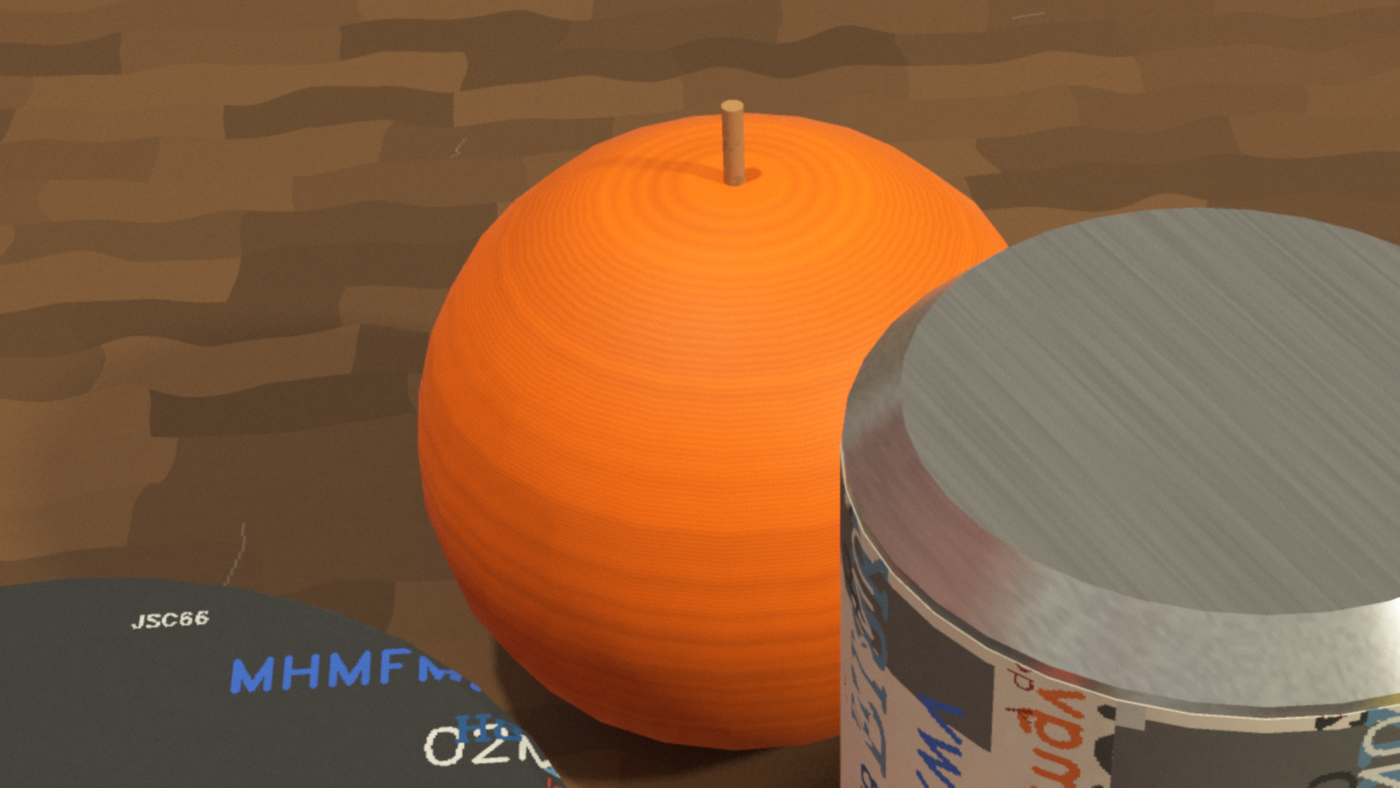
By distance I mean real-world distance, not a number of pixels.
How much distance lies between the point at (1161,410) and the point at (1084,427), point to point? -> 6mm
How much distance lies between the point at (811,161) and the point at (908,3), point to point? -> 179mm
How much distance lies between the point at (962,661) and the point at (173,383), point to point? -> 255mm
